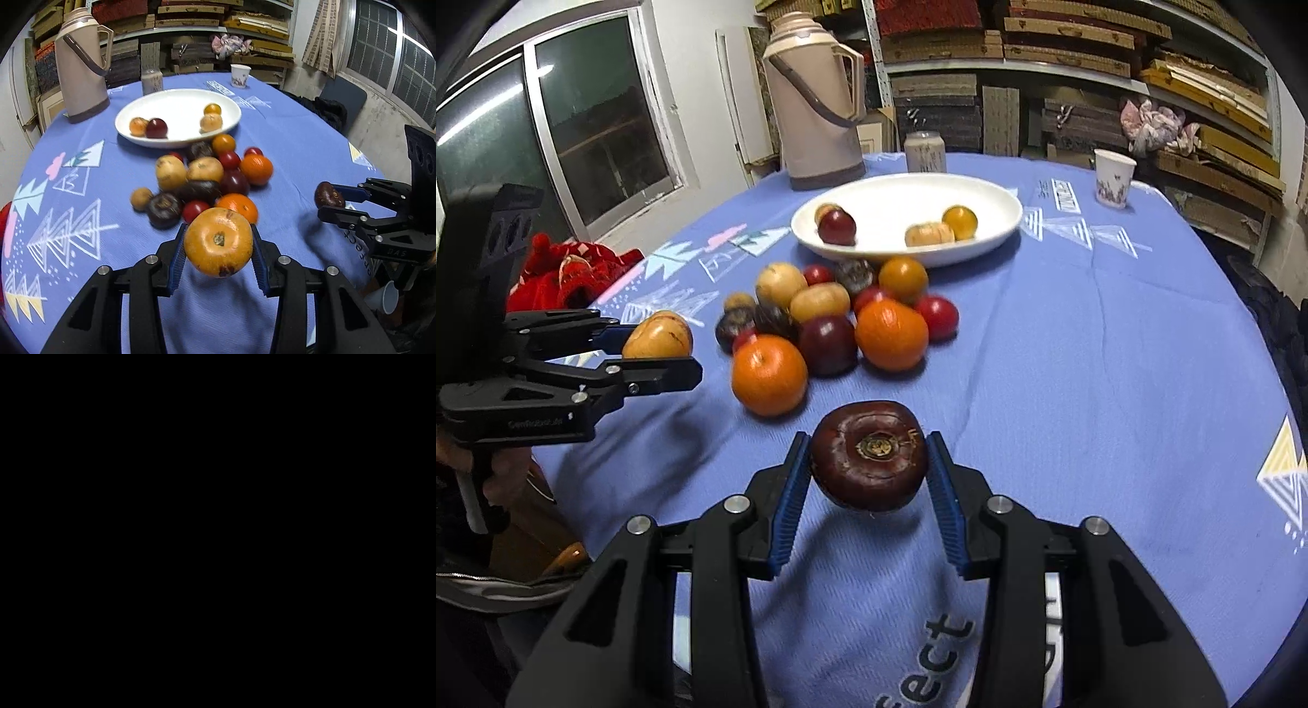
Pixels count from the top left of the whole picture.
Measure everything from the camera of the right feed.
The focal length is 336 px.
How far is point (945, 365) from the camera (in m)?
0.213
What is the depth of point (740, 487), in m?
0.168
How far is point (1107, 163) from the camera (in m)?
0.339
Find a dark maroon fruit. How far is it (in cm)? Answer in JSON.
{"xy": [869, 463], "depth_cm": 10.5}
